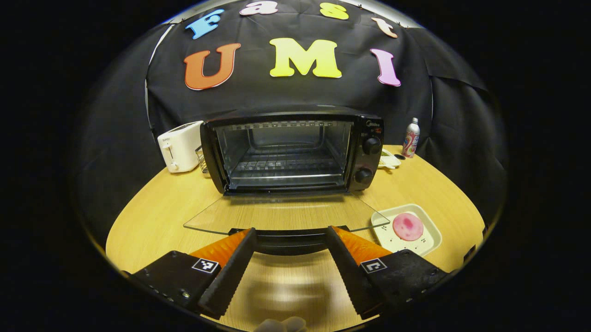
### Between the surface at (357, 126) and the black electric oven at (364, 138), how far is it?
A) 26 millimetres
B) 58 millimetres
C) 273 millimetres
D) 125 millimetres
A

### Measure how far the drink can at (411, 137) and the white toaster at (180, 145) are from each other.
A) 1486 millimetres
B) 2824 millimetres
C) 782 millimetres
C

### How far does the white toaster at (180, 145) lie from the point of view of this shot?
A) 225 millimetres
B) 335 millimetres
B

